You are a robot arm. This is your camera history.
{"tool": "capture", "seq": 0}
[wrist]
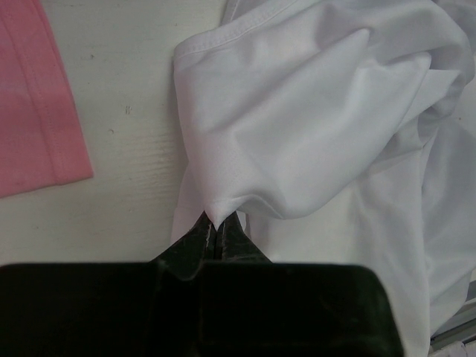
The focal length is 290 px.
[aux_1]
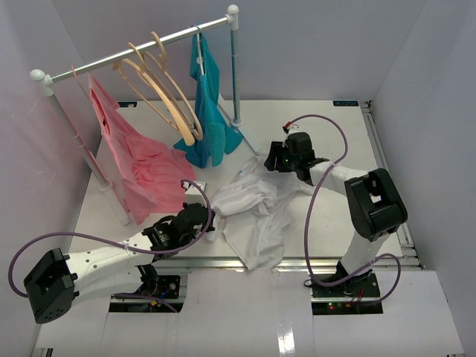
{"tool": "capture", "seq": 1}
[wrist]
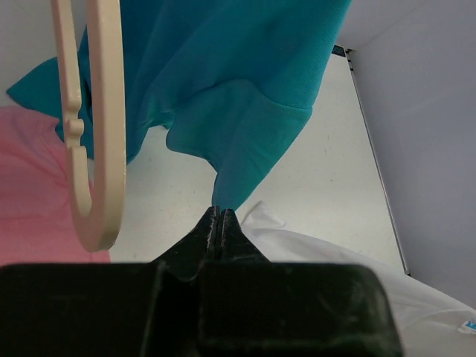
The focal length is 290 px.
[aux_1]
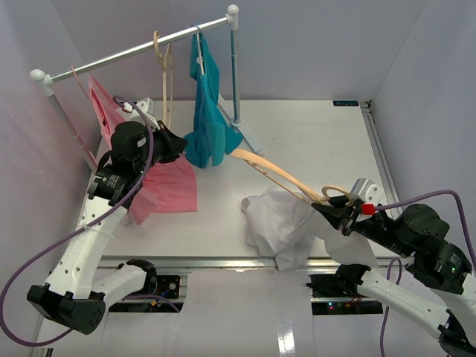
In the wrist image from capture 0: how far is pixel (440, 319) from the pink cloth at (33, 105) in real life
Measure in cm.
36.5
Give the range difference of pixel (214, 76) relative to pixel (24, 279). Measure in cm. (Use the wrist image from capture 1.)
19.4
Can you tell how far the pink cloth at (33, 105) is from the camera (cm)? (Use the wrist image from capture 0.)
19.2
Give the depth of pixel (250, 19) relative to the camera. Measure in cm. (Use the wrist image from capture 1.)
18.1
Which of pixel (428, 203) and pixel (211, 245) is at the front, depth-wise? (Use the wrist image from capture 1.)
pixel (211, 245)
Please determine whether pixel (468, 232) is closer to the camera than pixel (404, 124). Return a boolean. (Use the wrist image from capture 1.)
True
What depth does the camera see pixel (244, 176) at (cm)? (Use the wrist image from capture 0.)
12.8
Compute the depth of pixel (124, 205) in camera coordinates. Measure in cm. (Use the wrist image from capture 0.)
20.3
